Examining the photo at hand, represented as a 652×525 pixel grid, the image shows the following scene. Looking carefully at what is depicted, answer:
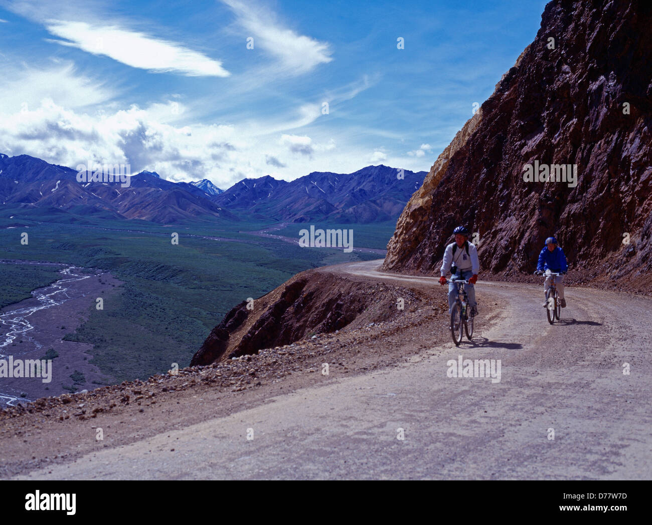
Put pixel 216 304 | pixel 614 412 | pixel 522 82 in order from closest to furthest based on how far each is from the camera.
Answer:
1. pixel 614 412
2. pixel 522 82
3. pixel 216 304

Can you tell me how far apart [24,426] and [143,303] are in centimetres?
7460

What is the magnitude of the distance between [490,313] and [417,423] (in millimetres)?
10232

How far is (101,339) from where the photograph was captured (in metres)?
58.1

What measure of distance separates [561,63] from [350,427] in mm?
32652

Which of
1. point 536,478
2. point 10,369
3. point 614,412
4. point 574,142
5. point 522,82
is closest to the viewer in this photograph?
point 536,478

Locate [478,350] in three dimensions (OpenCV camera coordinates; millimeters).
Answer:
(3029, 1751, 9977)

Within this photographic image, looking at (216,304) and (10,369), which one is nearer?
(10,369)

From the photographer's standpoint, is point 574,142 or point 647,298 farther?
point 574,142

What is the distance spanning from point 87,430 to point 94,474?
2049mm

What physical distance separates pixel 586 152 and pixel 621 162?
2.77 meters

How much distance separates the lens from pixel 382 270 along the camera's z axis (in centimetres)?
4191

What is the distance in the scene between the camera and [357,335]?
519 inches

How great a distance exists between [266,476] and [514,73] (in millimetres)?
39615

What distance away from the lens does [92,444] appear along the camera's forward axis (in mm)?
5934

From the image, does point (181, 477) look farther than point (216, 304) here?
No

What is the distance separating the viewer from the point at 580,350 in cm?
951

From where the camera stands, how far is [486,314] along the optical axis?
15.1 m

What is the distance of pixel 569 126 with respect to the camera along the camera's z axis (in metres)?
29.4

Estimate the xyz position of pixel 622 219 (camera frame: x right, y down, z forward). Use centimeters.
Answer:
(1451, -213, 2456)

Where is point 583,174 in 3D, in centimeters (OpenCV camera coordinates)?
(1413, -486, 2752)

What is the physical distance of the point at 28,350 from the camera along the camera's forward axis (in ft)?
175

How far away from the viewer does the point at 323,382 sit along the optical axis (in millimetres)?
8273
